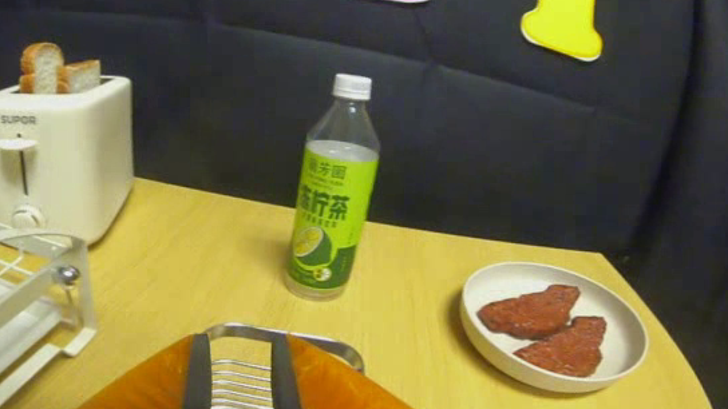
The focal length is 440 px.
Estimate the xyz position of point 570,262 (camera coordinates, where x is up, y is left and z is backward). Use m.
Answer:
(-0.094, -0.290, -0.550)

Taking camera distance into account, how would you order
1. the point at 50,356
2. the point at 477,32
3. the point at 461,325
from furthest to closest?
the point at 477,32 > the point at 461,325 > the point at 50,356

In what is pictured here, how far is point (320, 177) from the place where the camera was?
0.340 meters

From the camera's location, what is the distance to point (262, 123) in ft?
1.963

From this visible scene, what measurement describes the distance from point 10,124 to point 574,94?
0.757 metres

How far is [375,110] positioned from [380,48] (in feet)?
0.329

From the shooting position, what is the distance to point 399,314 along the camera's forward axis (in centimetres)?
39.0

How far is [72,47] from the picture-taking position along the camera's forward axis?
50.9 cm

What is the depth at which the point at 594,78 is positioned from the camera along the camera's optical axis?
63.7 cm

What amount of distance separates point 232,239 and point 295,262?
0.123 m

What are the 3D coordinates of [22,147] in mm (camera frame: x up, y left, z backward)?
(48, 265, -265)

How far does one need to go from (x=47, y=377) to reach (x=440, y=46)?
2.059 feet

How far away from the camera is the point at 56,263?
214mm

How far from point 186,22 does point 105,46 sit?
0.135 metres

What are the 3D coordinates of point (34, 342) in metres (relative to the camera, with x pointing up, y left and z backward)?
(-0.119, 0.215, -0.224)

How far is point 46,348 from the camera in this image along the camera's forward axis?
8.85 inches

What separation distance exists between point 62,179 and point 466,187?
0.561 m

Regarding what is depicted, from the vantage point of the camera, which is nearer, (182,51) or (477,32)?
(182,51)

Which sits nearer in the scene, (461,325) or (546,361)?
(546,361)

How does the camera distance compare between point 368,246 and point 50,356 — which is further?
point 368,246

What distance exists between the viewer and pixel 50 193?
305 millimetres

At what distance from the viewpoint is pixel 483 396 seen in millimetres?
297

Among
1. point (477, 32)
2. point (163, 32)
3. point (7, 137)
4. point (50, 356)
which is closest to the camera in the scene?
point (50, 356)
